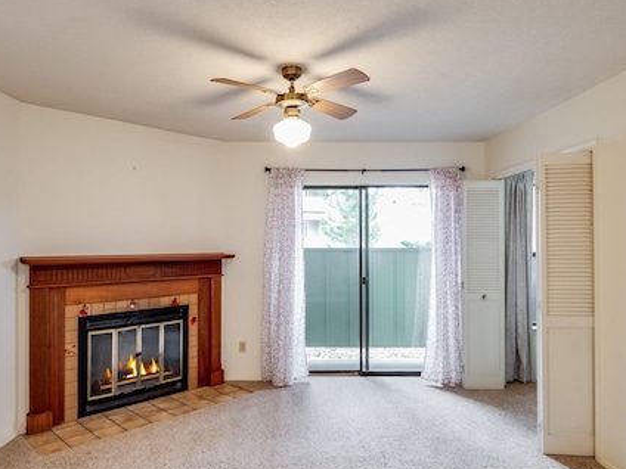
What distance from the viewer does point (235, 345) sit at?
451cm

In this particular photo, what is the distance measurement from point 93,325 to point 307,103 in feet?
8.49

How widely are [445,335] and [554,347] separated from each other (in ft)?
4.83

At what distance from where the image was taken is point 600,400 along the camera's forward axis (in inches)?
116

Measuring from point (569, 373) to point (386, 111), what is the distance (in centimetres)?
233

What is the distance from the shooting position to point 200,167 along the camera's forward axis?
439cm

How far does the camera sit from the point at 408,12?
6.66 feet

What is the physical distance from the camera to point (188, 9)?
6.38 feet

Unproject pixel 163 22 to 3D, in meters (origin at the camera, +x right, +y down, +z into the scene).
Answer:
(-0.74, -1.03, 2.06)

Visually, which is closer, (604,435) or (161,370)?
(604,435)

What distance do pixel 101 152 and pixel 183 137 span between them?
0.85 metres

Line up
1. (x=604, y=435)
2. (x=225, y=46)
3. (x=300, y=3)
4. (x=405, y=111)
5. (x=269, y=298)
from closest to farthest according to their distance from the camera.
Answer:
(x=300, y=3)
(x=225, y=46)
(x=604, y=435)
(x=405, y=111)
(x=269, y=298)

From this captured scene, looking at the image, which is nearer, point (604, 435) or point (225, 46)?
point (225, 46)

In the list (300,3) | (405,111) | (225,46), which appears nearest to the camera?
(300,3)

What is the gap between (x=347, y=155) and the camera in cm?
466

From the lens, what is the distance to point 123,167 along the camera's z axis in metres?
3.83

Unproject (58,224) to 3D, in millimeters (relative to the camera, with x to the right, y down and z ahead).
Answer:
(-2123, -80, 3433)

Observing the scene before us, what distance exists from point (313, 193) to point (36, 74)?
281 centimetres

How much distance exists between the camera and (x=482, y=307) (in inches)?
173

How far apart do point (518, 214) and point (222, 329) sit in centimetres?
341

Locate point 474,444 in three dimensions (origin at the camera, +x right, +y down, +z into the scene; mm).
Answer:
(1152, 1516, 3140)

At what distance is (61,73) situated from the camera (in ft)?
8.65

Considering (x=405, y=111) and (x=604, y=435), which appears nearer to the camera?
(x=604, y=435)
